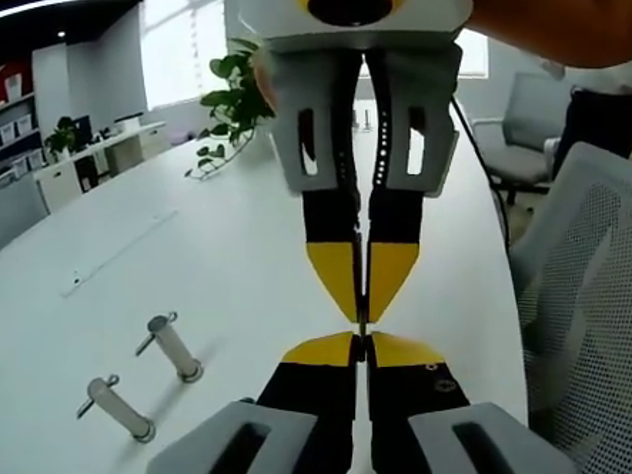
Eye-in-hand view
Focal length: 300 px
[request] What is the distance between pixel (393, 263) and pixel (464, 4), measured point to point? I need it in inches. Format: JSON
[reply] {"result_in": 4.0}
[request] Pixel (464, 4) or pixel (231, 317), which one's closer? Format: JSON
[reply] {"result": "pixel (464, 4)"}
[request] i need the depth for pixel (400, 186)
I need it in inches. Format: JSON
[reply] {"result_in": 4.5}
